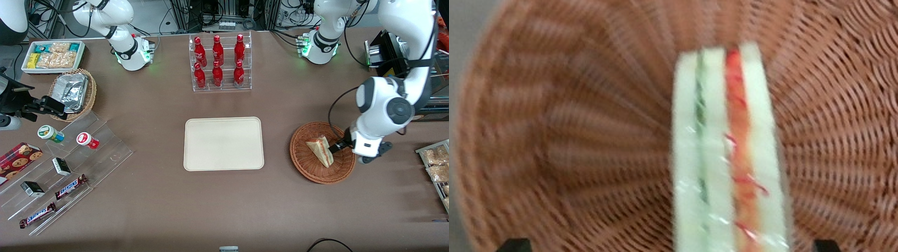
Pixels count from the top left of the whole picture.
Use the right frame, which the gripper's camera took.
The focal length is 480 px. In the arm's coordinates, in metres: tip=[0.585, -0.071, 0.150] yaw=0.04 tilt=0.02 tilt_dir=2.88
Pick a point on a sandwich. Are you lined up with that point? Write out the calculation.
Sandwich: pixel (729, 198)
Going straight down, the gripper lands at: (685, 190)
Offset right in the image ~ 0.021 m
Offset up in the image ~ -0.003 m
Image right, in the arm's axes = (cos(yaw), sin(yaw)) = (cos(0.04), sin(0.04)) = (0.999, 0.040)
Image up, in the arm's axes = (-sin(yaw), cos(yaw)) = (-0.040, 0.999)
Move = offset right * image right + offset up * image up = 0.021 * (0.999, 0.040) + (-0.003) * (-0.040, 0.999) = (0.021, -0.002) m
Goal = tip + move = (0.585, -0.071) + (0.021, -0.002) = (0.606, -0.073) m
Distance to move = sqrt(0.021**2 + (-0.002)**2) = 0.021 m
Lined up (within 0.02 m)? 0.021 >= 0.02, so no
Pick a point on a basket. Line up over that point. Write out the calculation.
Basket: pixel (560, 88)
Going straight down, the gripper lands at: (685, 190)
Offset right in the image ~ -0.082 m
Offset up in the image ~ 0.035 m
Image right, in the arm's axes = (cos(yaw), sin(yaw)) = (cos(0.04), sin(0.04)) = (0.999, 0.040)
Image up, in the arm's axes = (-sin(yaw), cos(yaw)) = (-0.040, 0.999)
Move = offset right * image right + offset up * image up = -0.082 * (0.999, 0.040) + 0.035 * (-0.040, 0.999) = (-0.083, 0.032) m
Goal = tip + move = (0.585, -0.071) + (-0.083, 0.032) = (0.502, -0.039) m
Distance to move = sqrt((-0.083)**2 + 0.032**2) = 0.089 m
Lined up before moving (within 0.02 m)? 0.089 >= 0.02, so no
